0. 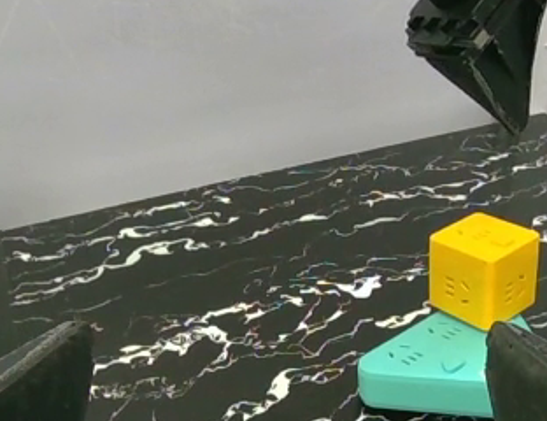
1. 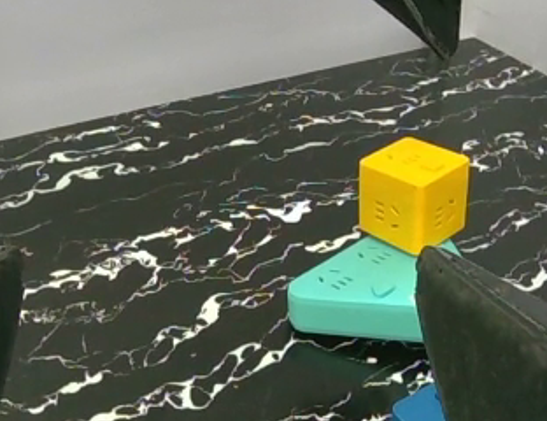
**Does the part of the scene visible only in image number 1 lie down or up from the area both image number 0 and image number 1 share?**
down

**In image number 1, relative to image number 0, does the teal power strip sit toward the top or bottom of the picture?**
top

